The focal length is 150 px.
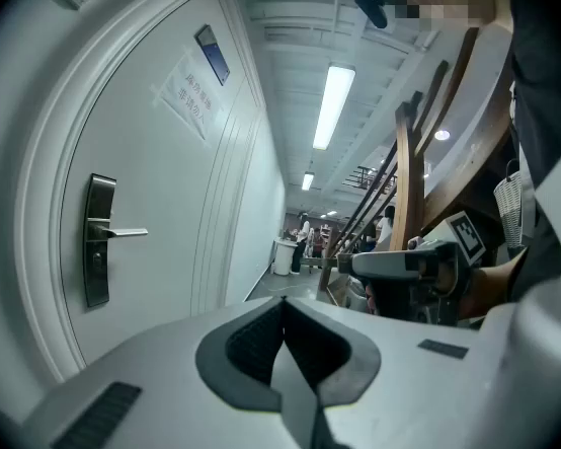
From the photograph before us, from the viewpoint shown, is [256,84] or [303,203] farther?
[303,203]

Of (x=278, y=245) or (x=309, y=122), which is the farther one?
(x=278, y=245)

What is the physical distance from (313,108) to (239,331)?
2176 millimetres

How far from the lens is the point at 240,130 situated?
3.039ft

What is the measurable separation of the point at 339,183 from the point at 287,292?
8.649ft

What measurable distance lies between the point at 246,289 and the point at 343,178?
280.2cm

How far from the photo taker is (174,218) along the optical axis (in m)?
0.56

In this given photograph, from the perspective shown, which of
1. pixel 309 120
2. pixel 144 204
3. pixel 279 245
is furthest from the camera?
pixel 279 245

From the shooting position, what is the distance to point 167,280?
1.796 ft

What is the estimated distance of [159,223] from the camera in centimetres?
47.9

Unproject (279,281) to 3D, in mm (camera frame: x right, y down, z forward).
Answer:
(-10, 1257, 3256)

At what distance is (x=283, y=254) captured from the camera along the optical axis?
3677 millimetres

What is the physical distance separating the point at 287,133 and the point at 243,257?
6.534 feet

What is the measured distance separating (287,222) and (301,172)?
55.61 inches

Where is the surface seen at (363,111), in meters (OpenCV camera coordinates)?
(0.966, -1.312, 1.415)

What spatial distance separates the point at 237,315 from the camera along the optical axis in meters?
0.08

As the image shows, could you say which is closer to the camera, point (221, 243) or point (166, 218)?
point (166, 218)

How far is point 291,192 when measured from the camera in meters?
4.12

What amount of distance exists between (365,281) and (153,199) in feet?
2.04

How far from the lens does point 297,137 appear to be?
2.28m

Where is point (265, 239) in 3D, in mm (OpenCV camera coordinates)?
(-264, 274, 2721)

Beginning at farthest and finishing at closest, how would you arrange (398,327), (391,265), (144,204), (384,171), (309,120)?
(309,120) → (384,171) → (144,204) → (391,265) → (398,327)

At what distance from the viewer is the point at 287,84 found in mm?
1303
